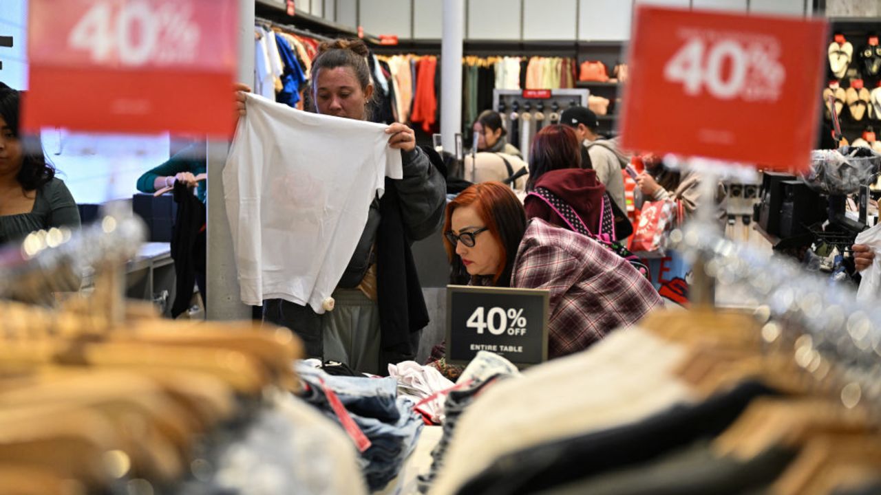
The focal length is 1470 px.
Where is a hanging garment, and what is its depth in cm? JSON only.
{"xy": [301, 198], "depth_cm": 421.5}
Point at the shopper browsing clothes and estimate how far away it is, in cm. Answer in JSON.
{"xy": [386, 235], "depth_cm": 430.3}
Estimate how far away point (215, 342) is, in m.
2.342
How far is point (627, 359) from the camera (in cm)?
241.5
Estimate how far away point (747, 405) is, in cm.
225.2
